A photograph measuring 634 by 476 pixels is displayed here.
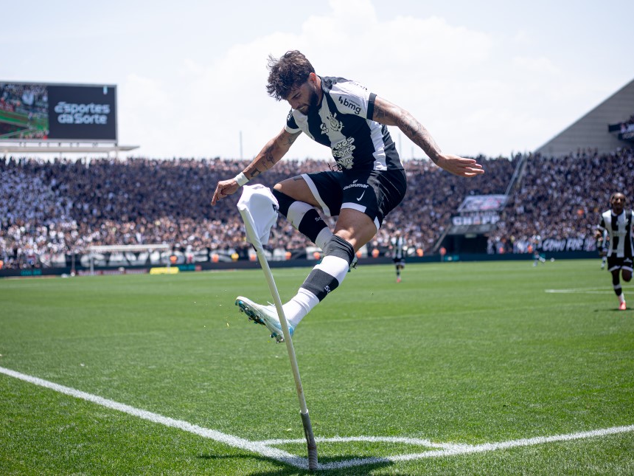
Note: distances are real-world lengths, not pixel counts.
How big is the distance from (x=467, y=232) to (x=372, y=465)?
5145cm

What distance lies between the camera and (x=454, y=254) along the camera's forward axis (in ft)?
170

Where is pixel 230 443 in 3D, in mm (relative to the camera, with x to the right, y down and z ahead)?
(-532, 1266, 4210)

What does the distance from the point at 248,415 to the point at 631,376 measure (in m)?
3.43

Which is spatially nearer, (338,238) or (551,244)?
(338,238)

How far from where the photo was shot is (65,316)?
568 inches

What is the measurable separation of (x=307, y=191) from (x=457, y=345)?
4254 millimetres

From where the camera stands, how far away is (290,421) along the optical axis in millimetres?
4821

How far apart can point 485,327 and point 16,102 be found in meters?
49.0

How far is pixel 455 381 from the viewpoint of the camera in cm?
606

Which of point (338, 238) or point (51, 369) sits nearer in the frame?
point (338, 238)

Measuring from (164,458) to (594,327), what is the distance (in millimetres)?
7834

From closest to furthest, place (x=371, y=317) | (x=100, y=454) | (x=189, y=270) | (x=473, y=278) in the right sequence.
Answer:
(x=100, y=454)
(x=371, y=317)
(x=473, y=278)
(x=189, y=270)

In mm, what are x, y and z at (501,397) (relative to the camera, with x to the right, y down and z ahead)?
(1447, 1248, 5322)

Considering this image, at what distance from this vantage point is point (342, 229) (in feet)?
14.9

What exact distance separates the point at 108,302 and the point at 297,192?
14981 mm

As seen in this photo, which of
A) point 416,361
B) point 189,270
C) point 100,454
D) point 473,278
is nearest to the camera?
point 100,454

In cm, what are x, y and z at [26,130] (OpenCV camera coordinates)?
(-2144, -791, 5087)

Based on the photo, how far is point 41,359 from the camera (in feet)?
27.1

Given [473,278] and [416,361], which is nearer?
[416,361]

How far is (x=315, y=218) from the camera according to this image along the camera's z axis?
512cm

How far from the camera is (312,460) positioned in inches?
145

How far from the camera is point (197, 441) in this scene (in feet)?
14.0
